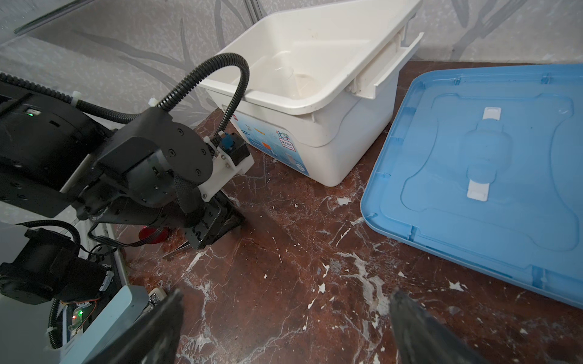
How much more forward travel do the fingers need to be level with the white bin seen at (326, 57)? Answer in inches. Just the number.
15.7

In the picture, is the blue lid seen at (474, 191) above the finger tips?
yes

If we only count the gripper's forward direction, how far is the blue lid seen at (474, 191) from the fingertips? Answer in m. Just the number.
0.161

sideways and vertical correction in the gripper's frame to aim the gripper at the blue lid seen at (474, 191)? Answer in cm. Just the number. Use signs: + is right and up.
[+24.2, -3.6]

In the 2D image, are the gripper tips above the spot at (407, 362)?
yes

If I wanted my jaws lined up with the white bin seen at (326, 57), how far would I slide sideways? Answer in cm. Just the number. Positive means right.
+8.9

